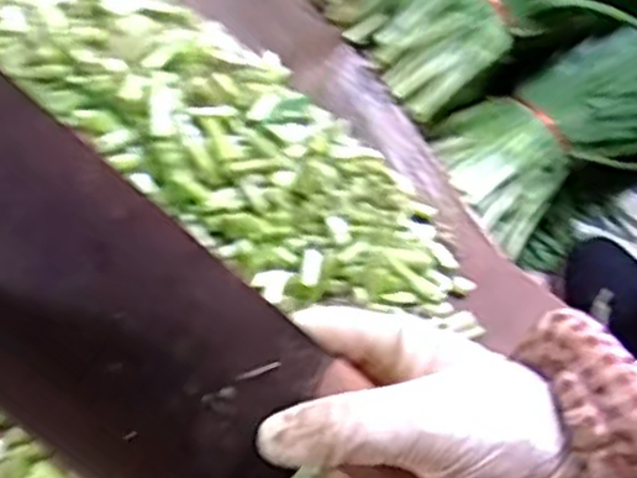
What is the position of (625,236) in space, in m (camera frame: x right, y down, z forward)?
(0.317, -0.002, 0.881)

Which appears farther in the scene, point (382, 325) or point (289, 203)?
point (289, 203)

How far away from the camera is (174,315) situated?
11.59 inches

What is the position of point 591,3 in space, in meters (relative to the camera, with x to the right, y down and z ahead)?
(0.247, -0.212, 0.790)

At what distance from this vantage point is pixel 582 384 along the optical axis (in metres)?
0.283

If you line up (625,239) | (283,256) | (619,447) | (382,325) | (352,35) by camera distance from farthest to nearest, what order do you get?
(625,239) → (352,35) → (283,256) → (382,325) → (619,447)

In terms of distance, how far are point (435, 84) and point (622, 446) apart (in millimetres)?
519

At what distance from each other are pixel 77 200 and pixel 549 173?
1.930ft

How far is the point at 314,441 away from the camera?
0.907 ft

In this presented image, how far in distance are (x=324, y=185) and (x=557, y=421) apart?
16.7cm

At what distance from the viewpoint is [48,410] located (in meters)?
0.292

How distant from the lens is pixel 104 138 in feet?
1.271

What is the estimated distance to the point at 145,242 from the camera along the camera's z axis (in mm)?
292

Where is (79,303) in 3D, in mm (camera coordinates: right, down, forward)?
(-81, 22, 292)

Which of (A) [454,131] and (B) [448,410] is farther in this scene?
(A) [454,131]

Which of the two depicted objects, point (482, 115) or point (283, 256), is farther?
point (482, 115)

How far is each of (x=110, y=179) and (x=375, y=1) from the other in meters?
0.505

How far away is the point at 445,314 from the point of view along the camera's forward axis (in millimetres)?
398

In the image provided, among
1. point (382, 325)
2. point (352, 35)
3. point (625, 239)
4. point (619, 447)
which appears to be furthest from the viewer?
point (625, 239)

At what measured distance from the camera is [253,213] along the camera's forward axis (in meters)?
0.390

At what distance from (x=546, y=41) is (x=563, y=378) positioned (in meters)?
0.559

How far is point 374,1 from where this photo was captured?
29.36 inches

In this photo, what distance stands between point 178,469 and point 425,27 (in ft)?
1.760
